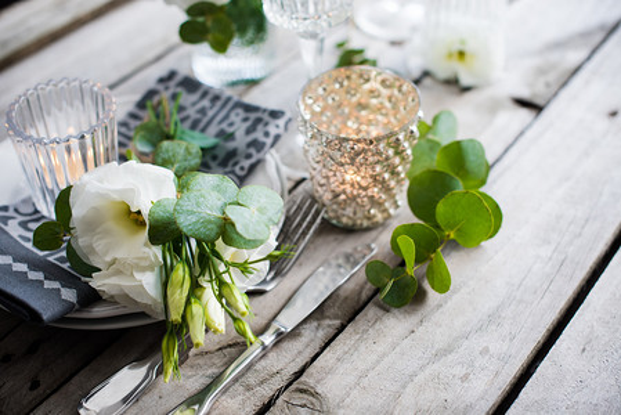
Input: Determine whether the white lisianthus flower at <121, 231> is narrower than 0.03 meters.
Output: no
Input: So how far is the eucalyptus sprig at <439, 210> from the flower bouquet at <169, 244>? Round it.
Output: approx. 0.17 meters
Input: I'm curious how wide the flower bouquet is. Round it.
Output: approx. 0.13 meters
Input: Tell me if the ribbed glass votive at <358, 141> would slide into a 0.04 meters opening without touching the sides.
Output: no
